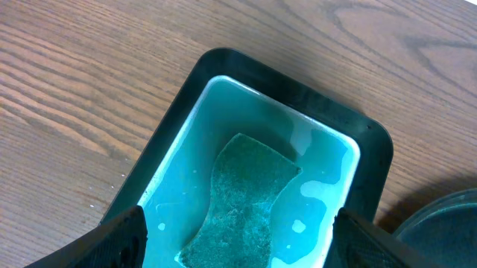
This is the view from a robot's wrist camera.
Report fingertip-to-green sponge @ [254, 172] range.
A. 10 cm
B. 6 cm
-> A
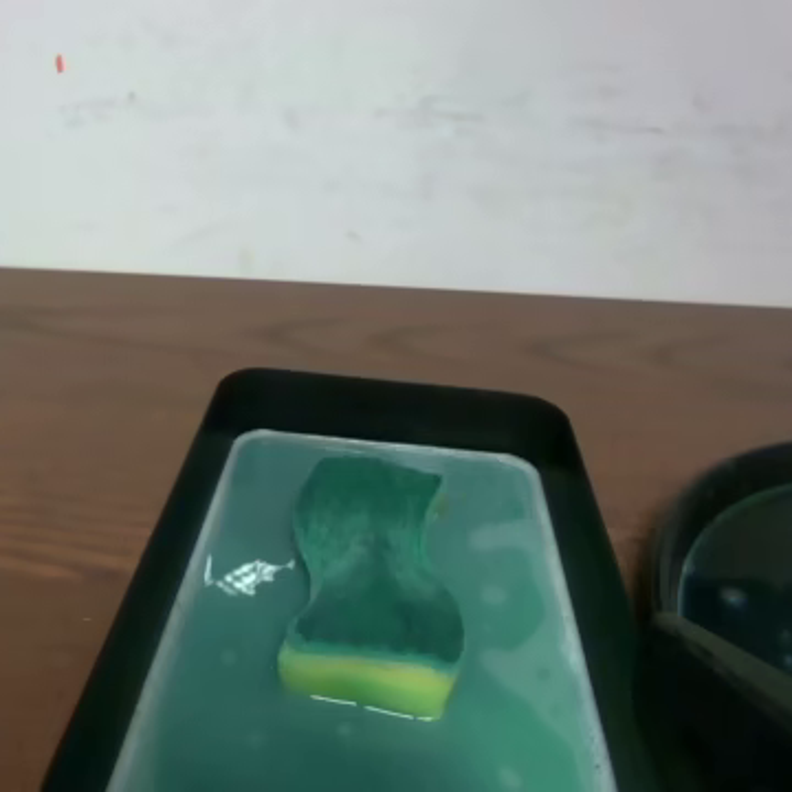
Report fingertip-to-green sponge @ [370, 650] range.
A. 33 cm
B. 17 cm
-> B
